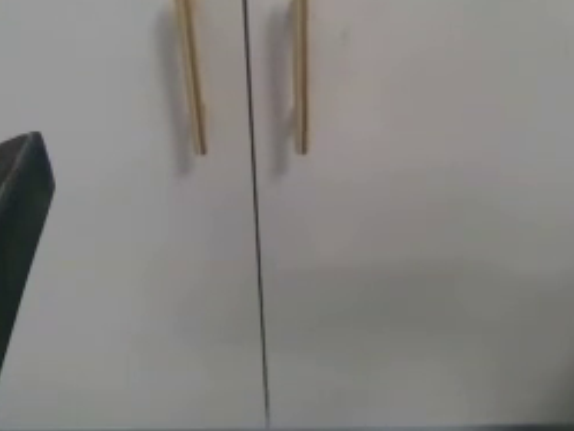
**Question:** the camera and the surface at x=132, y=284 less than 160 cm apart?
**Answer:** yep

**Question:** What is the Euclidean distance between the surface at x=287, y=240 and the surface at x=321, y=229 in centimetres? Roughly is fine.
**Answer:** Straight line: 3 cm.

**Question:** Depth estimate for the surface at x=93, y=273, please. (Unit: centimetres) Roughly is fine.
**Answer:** Close to 72 cm.

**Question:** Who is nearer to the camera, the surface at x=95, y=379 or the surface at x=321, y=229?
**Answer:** The surface at x=321, y=229 is the nearer one.

